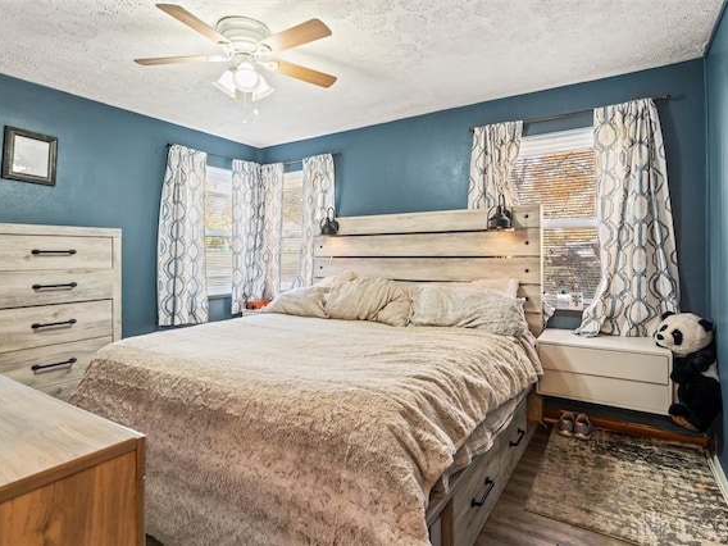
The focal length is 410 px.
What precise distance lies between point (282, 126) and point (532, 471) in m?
3.67

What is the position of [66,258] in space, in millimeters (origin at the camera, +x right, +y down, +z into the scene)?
(-2087, -103, 2897)

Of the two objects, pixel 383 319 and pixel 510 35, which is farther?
pixel 383 319

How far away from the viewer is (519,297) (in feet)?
10.2

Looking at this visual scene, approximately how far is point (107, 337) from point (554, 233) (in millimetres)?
3576

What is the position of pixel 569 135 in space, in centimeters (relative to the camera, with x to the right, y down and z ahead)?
(162, -108, 325)

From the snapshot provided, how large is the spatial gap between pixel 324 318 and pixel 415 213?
129 centimetres

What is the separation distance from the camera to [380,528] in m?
1.23

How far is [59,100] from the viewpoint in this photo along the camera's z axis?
3274mm

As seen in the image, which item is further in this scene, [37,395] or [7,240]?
[7,240]

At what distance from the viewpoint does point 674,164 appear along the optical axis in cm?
287

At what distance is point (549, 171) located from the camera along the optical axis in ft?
11.0

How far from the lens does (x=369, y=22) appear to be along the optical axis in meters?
2.32

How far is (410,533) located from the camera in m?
1.20

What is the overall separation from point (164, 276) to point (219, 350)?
89.2 inches

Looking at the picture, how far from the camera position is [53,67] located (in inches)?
113

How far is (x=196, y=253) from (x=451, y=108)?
2825 mm

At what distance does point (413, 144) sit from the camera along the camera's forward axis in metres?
3.95

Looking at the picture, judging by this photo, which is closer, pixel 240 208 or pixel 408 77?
pixel 408 77

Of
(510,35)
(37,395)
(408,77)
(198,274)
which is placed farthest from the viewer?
(198,274)

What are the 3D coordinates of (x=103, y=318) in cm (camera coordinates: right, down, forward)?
(-195, 34, 310)

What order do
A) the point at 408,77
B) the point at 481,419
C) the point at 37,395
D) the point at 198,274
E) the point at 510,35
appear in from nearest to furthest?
the point at 37,395 → the point at 481,419 → the point at 510,35 → the point at 408,77 → the point at 198,274

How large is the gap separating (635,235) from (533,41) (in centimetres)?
148
